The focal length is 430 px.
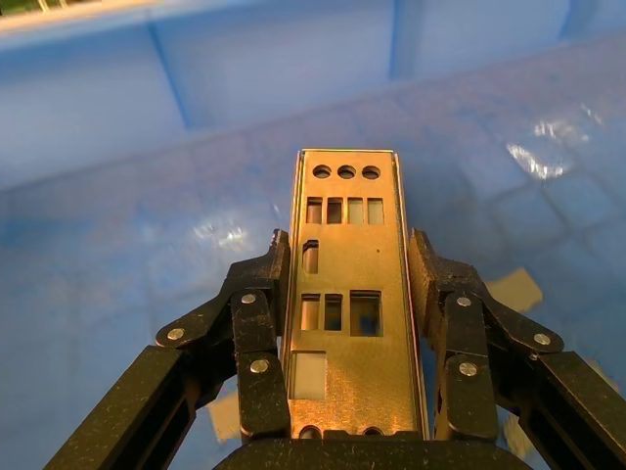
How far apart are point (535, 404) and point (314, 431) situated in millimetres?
62

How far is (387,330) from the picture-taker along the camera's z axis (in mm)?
142

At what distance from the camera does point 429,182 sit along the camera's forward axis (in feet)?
0.680

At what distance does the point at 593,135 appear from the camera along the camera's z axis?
0.717 ft

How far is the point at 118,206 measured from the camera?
21.3 cm

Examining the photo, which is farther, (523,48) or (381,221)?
(523,48)

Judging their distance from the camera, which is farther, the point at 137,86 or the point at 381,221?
the point at 137,86

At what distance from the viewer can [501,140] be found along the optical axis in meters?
0.220

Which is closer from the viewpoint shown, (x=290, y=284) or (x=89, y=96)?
(x=290, y=284)

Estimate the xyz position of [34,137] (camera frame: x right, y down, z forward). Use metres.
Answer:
(-0.138, -0.048, 0.216)

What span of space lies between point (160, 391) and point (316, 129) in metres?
0.173

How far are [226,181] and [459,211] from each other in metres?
0.115

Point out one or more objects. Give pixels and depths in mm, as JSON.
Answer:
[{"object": "top plate", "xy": [343, 254], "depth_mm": 162}]

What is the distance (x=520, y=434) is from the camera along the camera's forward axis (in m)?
0.143

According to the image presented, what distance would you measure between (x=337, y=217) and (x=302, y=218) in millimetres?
15

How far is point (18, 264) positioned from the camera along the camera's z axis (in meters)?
0.198

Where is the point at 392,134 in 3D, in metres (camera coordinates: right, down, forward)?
(0.043, -0.054, 0.228)

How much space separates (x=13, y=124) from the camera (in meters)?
0.209
